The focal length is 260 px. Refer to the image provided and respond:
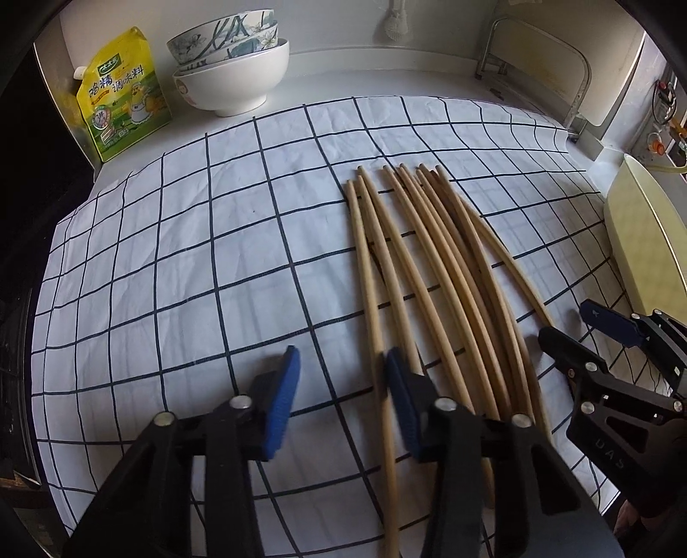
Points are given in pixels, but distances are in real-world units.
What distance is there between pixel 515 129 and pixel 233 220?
324 mm

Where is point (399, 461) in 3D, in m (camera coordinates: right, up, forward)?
(0.027, -0.083, 0.105)

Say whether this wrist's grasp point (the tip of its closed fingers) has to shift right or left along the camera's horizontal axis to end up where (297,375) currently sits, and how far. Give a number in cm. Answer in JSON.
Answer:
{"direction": "left", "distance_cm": 2.0}

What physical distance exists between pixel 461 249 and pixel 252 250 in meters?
0.130

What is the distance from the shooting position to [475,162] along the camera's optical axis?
0.654ft

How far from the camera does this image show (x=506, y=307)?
5.30 inches

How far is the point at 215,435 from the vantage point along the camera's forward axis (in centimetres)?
6.0

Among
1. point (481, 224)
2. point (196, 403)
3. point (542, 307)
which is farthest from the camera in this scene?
point (481, 224)

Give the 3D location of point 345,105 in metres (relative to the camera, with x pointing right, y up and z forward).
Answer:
(0.002, 0.169, 0.202)

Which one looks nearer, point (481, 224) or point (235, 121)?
point (481, 224)

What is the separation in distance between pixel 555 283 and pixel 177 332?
10.13 inches

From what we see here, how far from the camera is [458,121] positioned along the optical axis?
0.712ft

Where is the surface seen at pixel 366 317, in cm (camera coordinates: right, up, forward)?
(1.2, -1.5, 13.7)

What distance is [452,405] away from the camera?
0.243ft

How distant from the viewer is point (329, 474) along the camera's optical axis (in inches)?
4.02

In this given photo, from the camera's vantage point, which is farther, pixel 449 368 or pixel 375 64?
pixel 375 64

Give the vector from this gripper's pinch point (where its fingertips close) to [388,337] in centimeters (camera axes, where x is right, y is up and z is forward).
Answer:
(2.4, 0.9, 0.2)

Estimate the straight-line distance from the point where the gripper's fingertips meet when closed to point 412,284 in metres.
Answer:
0.056

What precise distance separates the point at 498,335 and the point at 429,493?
0.305 ft

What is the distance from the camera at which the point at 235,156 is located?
18.9cm

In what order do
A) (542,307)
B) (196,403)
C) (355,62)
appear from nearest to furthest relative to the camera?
(196,403) < (542,307) < (355,62)

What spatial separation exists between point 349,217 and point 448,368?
0.109 m

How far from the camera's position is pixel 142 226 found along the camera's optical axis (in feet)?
0.539

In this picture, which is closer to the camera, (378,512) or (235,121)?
(378,512)

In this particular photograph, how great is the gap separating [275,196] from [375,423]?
0.155m

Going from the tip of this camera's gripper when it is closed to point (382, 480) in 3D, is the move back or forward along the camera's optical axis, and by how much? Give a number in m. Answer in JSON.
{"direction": "back", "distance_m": 0.030}

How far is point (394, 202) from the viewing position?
0.172 metres
